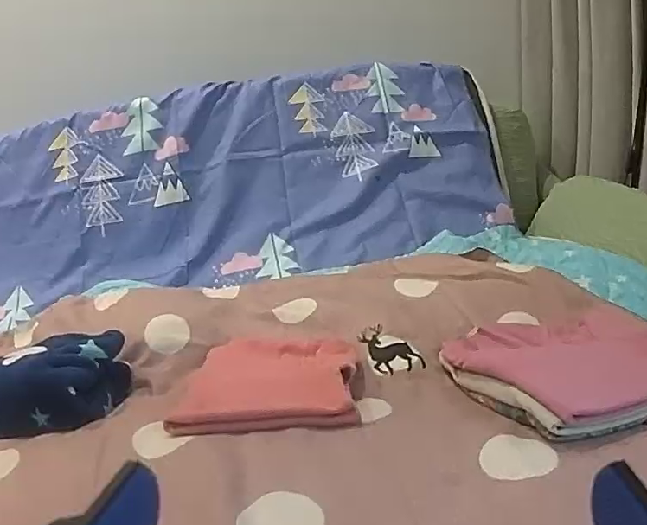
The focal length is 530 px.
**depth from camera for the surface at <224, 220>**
approximately 117.4 cm

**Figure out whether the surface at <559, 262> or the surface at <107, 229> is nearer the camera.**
the surface at <559, 262>

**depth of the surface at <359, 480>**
approximately 40.7 cm

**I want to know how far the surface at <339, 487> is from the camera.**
approximately 40.0 cm

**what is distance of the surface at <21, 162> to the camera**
approximately 113.4 cm

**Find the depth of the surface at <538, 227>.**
approximately 121.1 cm

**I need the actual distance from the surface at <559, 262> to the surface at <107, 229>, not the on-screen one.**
approximately 94.7 cm

